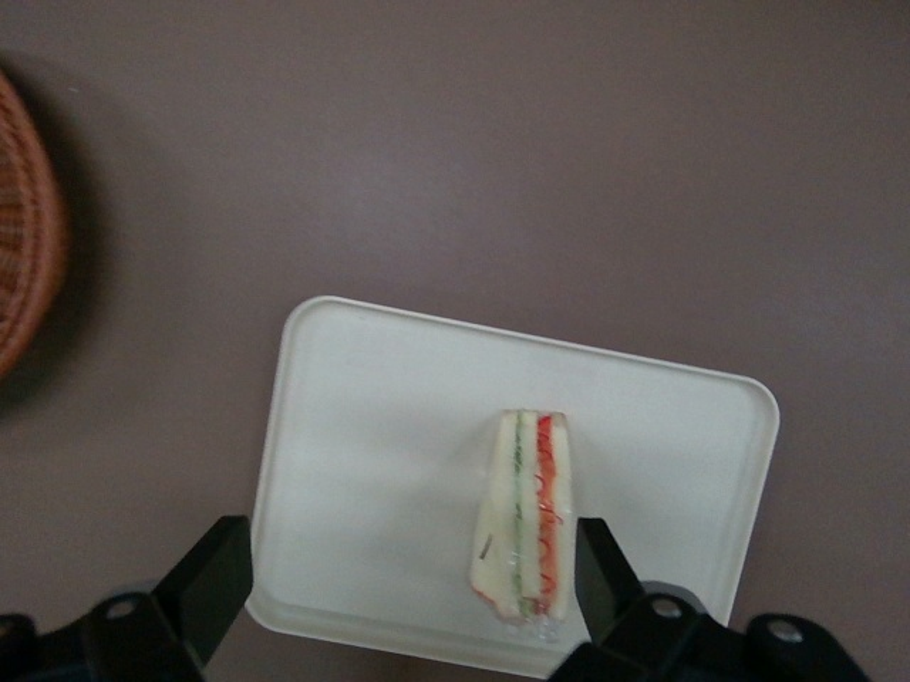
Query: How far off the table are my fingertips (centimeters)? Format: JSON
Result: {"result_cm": 25.8}
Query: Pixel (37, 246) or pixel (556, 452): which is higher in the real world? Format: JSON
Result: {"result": "pixel (37, 246)"}
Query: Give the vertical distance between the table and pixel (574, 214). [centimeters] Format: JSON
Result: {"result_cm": 0.0}
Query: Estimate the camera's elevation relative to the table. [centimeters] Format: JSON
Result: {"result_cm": 41.7}
